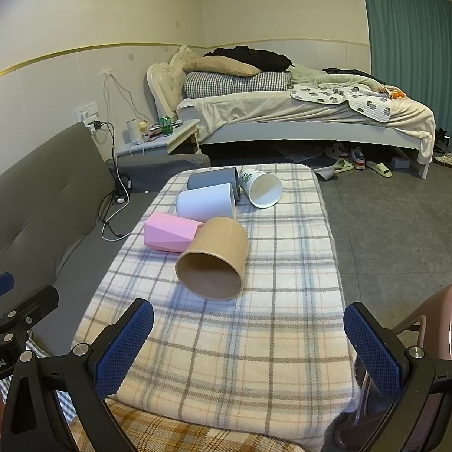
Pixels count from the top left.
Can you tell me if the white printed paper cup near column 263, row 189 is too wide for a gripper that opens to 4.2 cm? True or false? true
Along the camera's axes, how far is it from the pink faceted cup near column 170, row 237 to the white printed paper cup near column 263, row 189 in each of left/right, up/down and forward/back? right: 15.3 cm / up: 9.5 cm / forward: 9.9 cm
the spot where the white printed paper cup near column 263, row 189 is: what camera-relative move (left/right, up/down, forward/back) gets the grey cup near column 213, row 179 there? right: 9.9 cm / down: 1.8 cm / forward: 0.7 cm
